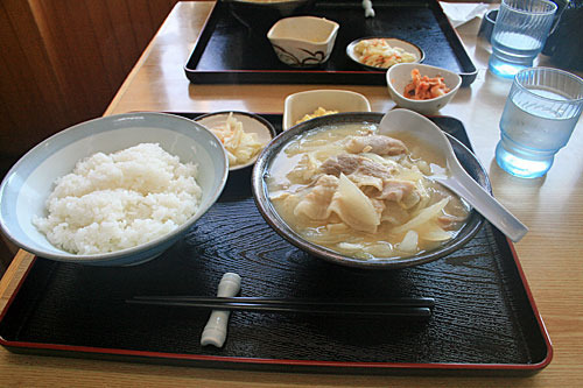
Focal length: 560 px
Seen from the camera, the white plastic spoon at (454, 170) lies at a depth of 17.7 in.
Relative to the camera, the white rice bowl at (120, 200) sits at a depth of 17.5 in.
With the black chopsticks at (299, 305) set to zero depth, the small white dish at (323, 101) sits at 7.8 in.
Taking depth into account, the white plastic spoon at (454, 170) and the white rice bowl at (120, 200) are 10.6 in apart.
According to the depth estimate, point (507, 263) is 17.4 in from the camera.
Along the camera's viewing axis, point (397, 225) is 16.3 in out.
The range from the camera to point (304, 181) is 18.0 in.
